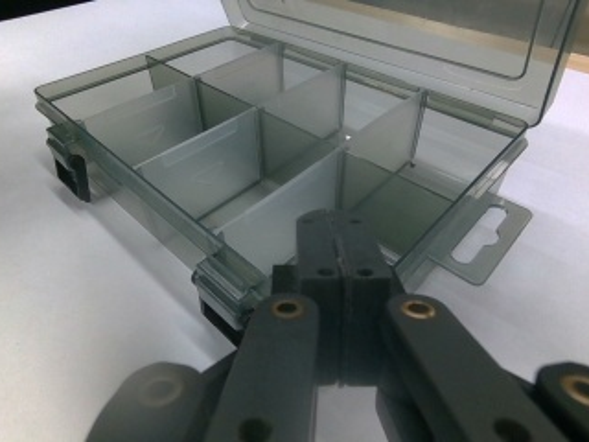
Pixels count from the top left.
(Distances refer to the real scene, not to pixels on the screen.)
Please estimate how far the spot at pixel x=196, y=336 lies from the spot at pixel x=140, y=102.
~117 millimeters.

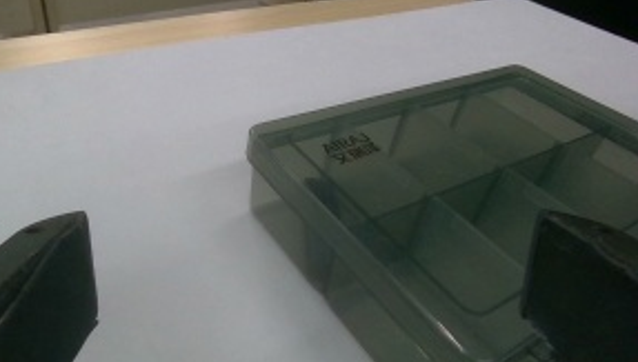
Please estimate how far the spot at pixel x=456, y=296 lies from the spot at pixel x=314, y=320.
~61 millimeters.

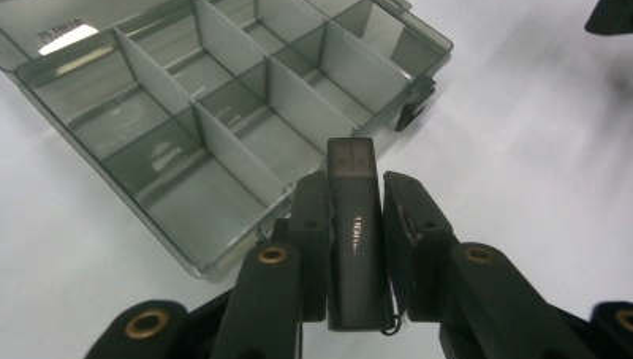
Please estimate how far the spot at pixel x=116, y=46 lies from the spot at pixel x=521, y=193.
~255 millimeters.

